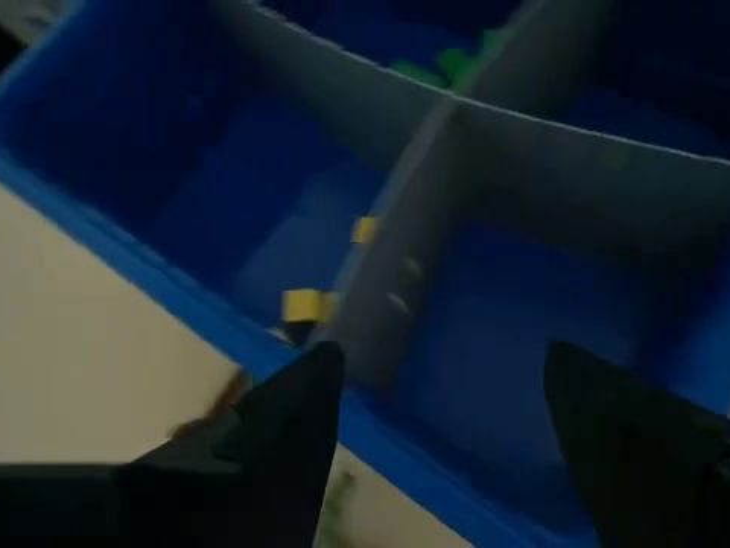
<question>Tell me how far it is between the point at (481, 212) and the point at (625, 57).
[A] 1.9 in
[B] 7.9 in
[C] 3.9 in
[D] 0.9 in</question>
<answer>[B]</answer>
<question>what depth is the point at (78, 396) at
[A] 10.6 in
[B] 4.9 in
[C] 49.6 in
[D] 23.0 in</question>
<answer>[D]</answer>
<question>Which is further off, the point at (625, 57) or the point at (87, 355)?
[A] the point at (625, 57)
[B] the point at (87, 355)</question>
<answer>[B]</answer>
<question>depth check: the point at (604, 28) vs the point at (680, 349), which is farther
[A] the point at (604, 28)
[B] the point at (680, 349)</question>
<answer>[A]</answer>
<question>how far away is the point at (78, 396) from the point at (622, 201)
[A] 39.9 in
[B] 8.2 in
[C] 13.9 in
[D] 23.6 in</question>
<answer>[D]</answer>
<question>Can you tell if the point at (622, 201) is closer to the camera than the point at (481, 212)?
[A] No
[B] Yes</question>
<answer>[B]</answer>
